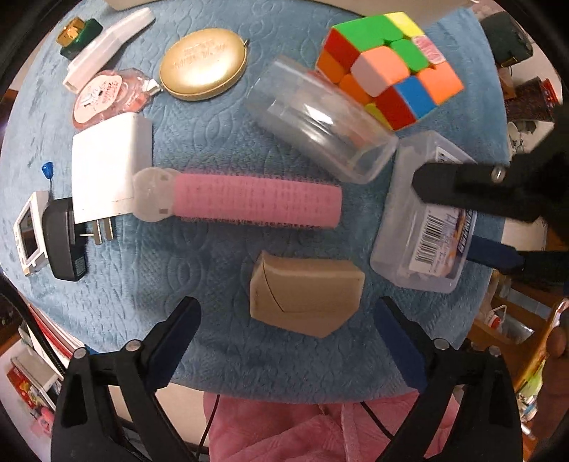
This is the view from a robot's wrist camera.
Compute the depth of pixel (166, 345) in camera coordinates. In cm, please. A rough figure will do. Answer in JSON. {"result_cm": 7}
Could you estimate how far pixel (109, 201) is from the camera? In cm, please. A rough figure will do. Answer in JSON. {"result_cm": 10}
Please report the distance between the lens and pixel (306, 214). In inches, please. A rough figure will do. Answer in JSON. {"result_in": 5}
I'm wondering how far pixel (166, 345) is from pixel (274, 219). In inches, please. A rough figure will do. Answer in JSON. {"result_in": 3}
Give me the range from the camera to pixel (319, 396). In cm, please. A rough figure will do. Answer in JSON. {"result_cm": 17}
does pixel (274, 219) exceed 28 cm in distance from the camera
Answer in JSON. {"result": false}
